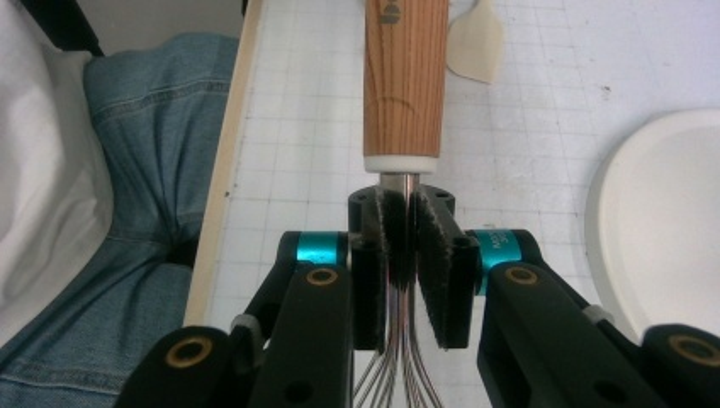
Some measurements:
nearer of point (119, 288) and point (678, 294) - point (678, 294)
point (296, 119) range from camera - 24.9 centimetres
more distant of point (649, 186) / point (48, 327) - point (48, 327)
depth at point (34, 315) - 25.6 centimetres
point (24, 87) to point (678, 294) dist - 41.9 centimetres
d(point (48, 327), point (119, 288)) - 5.0 centimetres
camera range to point (24, 87) - 24.4 centimetres
